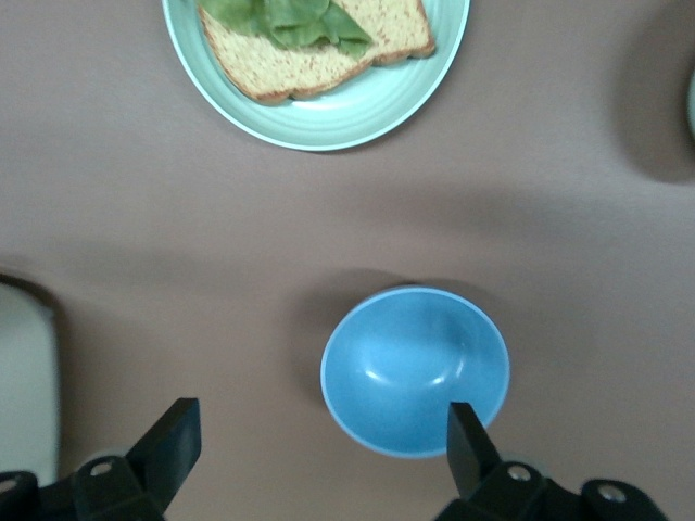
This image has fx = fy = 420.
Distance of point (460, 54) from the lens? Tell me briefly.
Maybe 29.9 centimetres.
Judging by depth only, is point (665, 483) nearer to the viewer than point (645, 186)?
No
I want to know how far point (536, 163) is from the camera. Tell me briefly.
It's 31.5 centimetres away.
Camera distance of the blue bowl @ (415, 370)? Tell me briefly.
The depth is 35.3 centimetres.
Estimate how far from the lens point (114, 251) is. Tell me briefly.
That's 34.3 centimetres.
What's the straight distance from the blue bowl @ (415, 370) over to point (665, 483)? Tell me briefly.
I get 25.6 centimetres.
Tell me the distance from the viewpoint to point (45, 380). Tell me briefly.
About 33.8 centimetres.
